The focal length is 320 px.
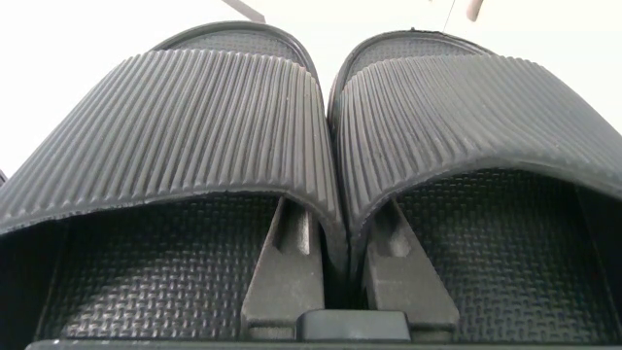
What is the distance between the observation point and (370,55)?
0.131 m

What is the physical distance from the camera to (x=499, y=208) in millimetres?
100

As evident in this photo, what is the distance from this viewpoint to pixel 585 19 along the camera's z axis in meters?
0.340

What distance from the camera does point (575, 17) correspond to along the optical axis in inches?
13.56

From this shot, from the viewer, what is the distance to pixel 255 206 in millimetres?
99

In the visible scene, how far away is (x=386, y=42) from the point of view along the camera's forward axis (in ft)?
0.456

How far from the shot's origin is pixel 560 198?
10.1cm

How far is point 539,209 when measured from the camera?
0.100 metres
